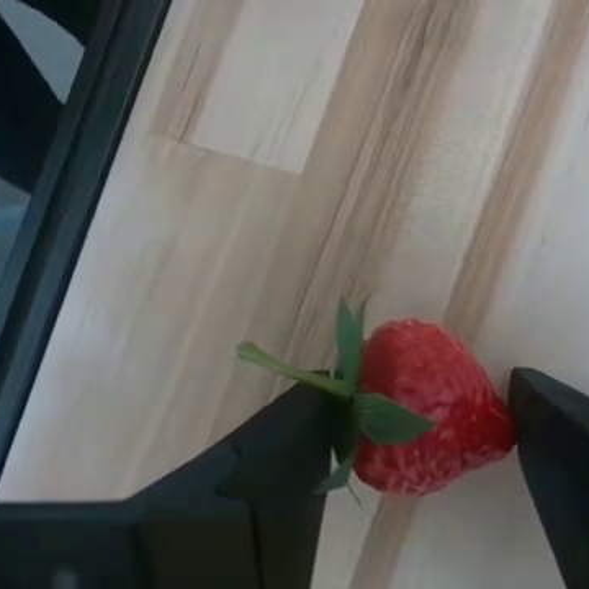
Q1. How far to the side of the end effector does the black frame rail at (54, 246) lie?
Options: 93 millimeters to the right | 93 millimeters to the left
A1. 93 millimeters to the left

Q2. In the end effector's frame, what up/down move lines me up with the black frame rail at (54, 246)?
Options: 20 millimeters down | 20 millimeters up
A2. 20 millimeters up

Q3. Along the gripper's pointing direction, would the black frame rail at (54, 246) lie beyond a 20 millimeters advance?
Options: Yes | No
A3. Yes

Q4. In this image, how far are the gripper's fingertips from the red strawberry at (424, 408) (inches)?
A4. 0.5 inches

